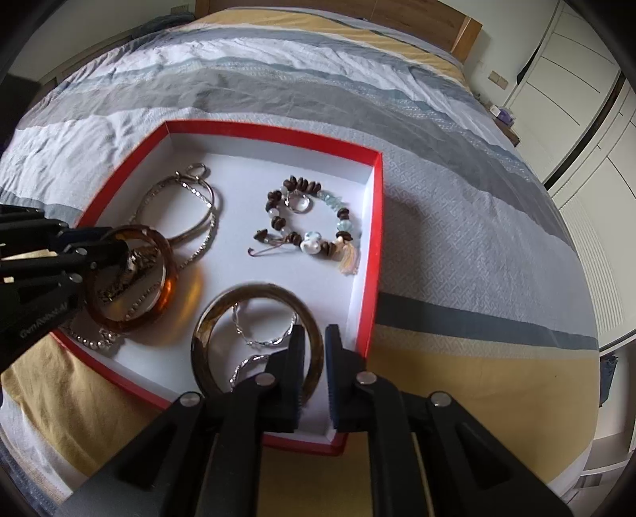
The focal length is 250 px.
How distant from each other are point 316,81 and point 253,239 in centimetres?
34.0

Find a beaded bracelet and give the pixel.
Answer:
(310, 223)

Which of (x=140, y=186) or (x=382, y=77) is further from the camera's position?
(x=382, y=77)

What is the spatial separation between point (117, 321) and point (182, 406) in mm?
96

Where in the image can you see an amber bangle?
[167,278]

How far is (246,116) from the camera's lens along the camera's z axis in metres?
0.232

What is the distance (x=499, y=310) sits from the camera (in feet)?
0.561

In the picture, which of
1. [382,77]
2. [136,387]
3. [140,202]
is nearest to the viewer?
[136,387]

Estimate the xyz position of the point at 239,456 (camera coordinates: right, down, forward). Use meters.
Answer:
(-0.018, 0.046, 0.045)

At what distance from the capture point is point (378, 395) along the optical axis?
0.228 ft

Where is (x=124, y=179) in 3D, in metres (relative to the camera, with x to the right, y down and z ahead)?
(-0.156, -0.072, 0.144)

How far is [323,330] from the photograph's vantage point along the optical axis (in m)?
0.144

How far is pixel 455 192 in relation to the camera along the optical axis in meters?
0.232

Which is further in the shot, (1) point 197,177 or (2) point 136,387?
(1) point 197,177

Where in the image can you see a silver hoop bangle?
(179, 215)

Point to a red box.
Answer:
(374,255)

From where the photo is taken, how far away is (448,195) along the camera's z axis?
22.5cm

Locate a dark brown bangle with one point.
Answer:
(254, 290)

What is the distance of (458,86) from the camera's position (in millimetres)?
703

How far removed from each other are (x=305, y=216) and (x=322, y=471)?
17.2cm

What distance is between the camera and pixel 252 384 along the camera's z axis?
7.4cm

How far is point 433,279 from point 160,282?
0.197 meters
